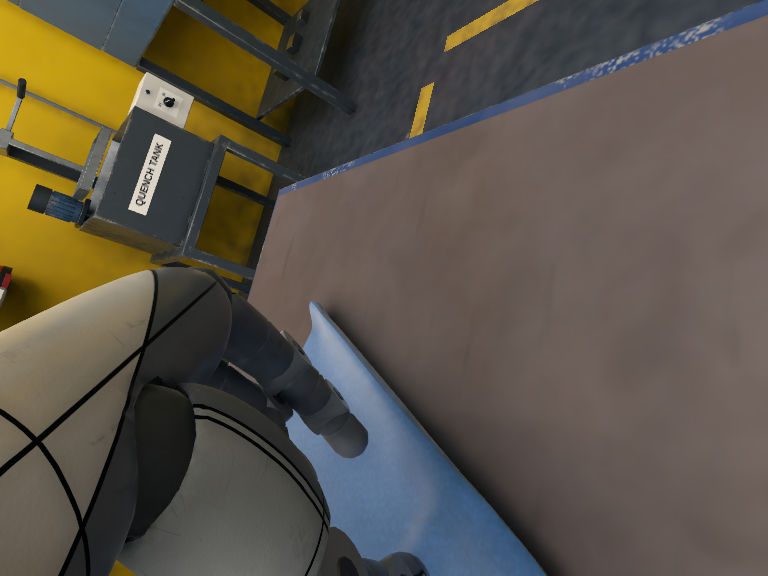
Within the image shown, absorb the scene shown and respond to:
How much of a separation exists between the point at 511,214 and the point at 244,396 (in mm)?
132

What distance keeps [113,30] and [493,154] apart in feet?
7.744

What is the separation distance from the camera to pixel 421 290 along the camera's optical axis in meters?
0.246

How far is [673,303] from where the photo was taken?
0.152m

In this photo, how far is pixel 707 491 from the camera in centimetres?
13.2

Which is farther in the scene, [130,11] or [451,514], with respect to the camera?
[130,11]

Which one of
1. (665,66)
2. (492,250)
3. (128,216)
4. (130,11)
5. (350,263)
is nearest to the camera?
(665,66)

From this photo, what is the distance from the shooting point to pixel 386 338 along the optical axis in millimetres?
256

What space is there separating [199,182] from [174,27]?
1.118 meters

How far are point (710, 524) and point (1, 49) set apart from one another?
2762 millimetres

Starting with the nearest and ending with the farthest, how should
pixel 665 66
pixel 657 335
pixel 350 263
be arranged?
pixel 657 335
pixel 665 66
pixel 350 263

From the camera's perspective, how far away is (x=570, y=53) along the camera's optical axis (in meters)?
1.325

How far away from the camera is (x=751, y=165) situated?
147mm

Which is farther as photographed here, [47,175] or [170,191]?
[47,175]

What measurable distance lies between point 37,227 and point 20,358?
8.272 feet

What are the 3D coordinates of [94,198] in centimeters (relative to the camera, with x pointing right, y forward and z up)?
(-119.7, 205.3, 37.0)

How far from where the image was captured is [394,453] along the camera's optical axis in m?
0.218

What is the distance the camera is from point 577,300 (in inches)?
7.01

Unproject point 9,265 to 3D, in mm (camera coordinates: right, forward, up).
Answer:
(-1556, 2064, 94)

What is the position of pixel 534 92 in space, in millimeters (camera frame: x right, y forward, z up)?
(70, 231, 91)

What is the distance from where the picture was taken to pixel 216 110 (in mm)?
2509

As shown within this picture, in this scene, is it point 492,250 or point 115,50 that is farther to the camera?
point 115,50

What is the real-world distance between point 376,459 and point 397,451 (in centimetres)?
1.9
